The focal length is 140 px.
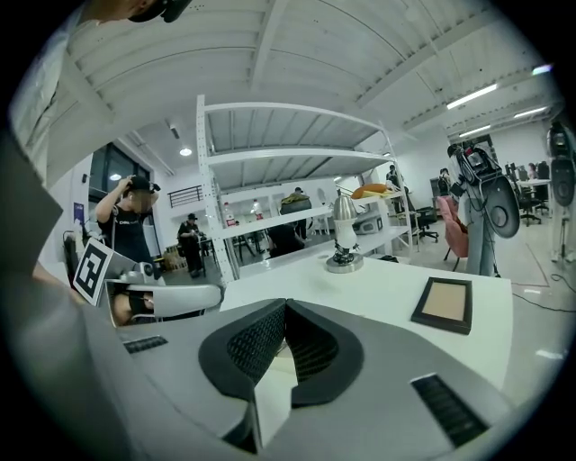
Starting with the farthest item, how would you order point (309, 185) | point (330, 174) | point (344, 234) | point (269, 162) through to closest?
point (309, 185) → point (330, 174) → point (269, 162) → point (344, 234)

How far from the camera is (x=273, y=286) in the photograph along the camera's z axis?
495 mm

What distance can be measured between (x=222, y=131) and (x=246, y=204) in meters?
4.308

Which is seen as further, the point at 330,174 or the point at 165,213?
the point at 165,213

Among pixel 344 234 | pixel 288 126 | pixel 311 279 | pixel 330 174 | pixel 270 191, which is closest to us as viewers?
pixel 344 234

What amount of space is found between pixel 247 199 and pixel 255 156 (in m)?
4.551

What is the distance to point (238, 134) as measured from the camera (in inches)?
39.82

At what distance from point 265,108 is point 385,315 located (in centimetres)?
122.5

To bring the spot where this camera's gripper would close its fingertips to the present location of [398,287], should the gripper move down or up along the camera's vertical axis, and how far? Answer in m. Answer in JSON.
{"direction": "down", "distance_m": 0.096}

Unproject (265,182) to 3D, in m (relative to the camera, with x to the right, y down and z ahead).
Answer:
(-0.228, -0.484, 1.334)

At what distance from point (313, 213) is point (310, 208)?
1.145ft

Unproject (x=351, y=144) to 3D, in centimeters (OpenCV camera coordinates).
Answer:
(88.4, -119.2, 161.6)

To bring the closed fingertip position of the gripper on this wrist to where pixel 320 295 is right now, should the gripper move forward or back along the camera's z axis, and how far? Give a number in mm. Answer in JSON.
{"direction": "forward", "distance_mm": 257}

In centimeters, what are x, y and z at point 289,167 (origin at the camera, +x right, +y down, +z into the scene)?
(0.9, -53.3, 111.1)

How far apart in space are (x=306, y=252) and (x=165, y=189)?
699.6cm

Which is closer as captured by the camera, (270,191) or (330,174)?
(330,174)

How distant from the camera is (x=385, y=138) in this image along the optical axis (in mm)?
1258

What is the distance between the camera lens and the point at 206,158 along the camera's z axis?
0.628 metres

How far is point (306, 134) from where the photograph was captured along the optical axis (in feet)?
4.117

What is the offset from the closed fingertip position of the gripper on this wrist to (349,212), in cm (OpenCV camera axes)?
(14.7, -9.3, 18.6)

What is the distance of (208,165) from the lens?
0.635 metres

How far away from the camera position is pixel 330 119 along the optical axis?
1029 mm

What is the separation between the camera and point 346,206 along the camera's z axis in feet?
0.965

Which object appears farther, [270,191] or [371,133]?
[270,191]

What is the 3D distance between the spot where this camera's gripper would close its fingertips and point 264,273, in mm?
605

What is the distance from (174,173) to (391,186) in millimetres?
7570

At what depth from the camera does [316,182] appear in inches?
157.39
